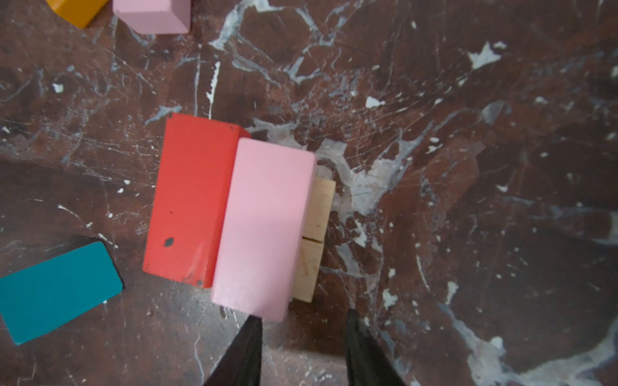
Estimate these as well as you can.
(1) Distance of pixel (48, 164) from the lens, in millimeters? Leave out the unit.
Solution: 125
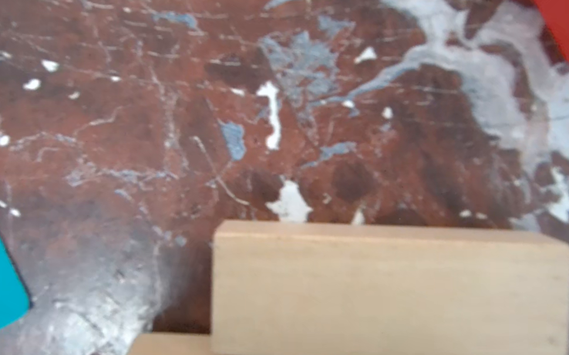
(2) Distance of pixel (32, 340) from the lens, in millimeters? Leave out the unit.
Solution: 102
